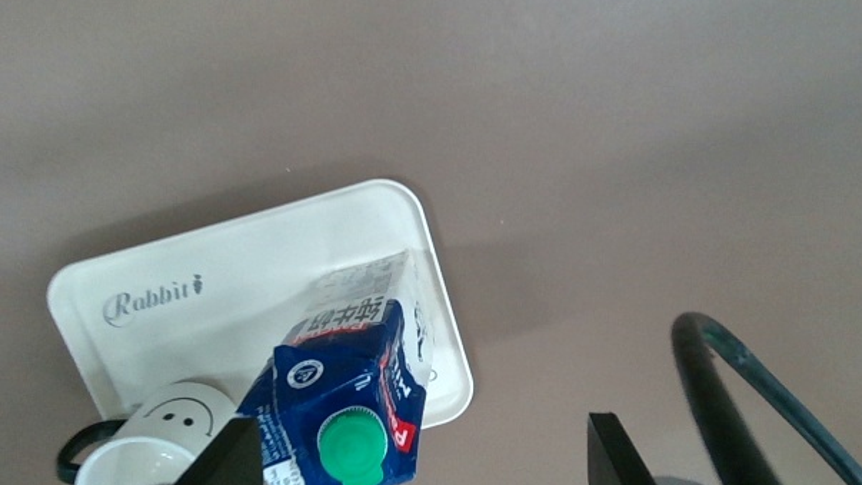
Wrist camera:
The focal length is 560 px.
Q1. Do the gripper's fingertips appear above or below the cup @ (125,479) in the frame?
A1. Above

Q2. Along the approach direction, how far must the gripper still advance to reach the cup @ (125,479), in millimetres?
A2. 240 mm

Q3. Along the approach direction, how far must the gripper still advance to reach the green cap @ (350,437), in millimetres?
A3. 85 mm

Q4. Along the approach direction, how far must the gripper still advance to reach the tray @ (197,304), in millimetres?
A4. 285 mm

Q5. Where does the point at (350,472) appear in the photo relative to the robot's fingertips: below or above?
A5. Below

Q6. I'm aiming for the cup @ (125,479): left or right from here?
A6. Left

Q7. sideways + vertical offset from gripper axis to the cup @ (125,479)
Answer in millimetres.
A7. Left: 244 mm; down: 167 mm

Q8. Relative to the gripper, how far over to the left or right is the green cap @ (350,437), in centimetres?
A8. Left: 3.9 cm

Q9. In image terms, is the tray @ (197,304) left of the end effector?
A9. Yes

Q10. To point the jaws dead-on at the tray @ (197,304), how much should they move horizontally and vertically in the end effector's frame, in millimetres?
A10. Left: 201 mm; down: 41 mm

